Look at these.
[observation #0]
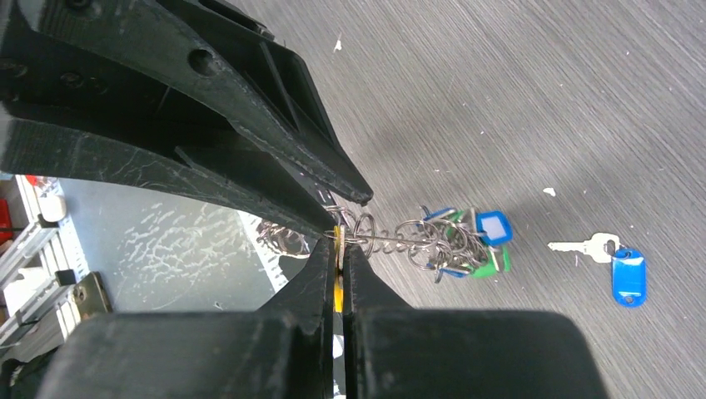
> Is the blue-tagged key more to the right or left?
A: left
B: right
B
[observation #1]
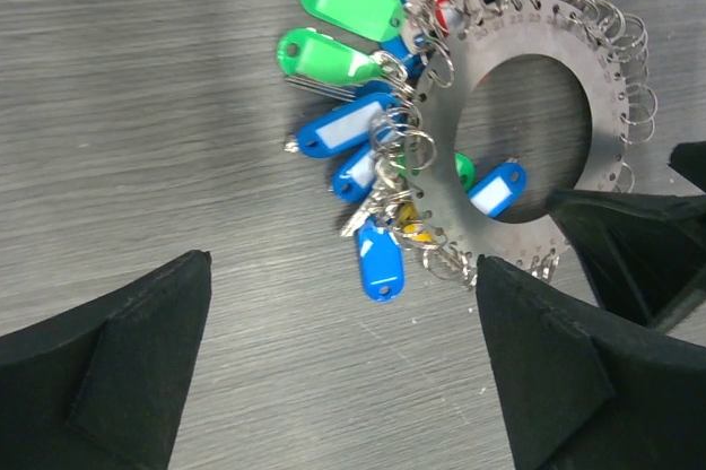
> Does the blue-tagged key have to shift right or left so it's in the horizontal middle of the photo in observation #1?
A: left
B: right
A
